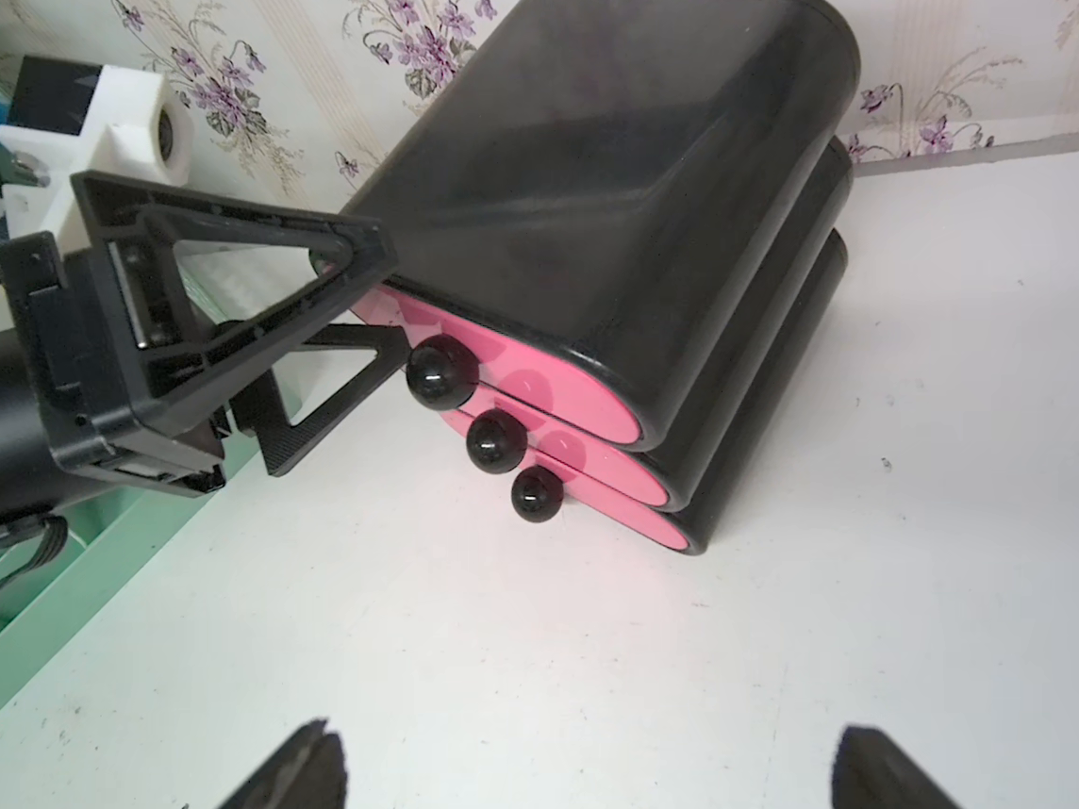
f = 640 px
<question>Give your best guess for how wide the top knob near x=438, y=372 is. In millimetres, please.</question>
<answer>about 29 mm</answer>
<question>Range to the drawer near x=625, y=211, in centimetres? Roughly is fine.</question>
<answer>about 24 cm</answer>
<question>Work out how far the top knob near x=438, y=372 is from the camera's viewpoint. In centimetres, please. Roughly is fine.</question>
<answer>about 25 cm</answer>
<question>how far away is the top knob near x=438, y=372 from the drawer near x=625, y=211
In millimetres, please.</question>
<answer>about 93 mm</answer>
